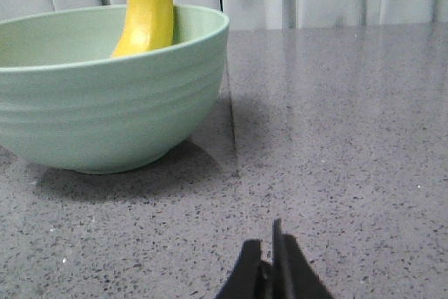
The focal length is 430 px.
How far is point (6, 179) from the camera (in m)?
0.316
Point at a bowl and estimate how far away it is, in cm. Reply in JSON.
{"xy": [70, 107], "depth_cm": 23.9}
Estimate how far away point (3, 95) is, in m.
0.234
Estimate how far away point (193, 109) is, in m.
0.289
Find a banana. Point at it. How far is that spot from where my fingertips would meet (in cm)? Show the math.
Where the fingertips would meet: pixel (273, 271), depth ≈ 11.7 cm
Banana: pixel (150, 13), depth ≈ 36.4 cm
Ahead = object depth - fingertip depth = 36.4 - 11.7 = 24.7 cm
Right of the fingertips ≈ -9.8 cm
Down from the fingertips ≈ -15.0 cm
Straight-line distance = √(ahead² + right² + down²) = √(24.7² + (-9.8)² + (-15.0)²) = 30.5 cm
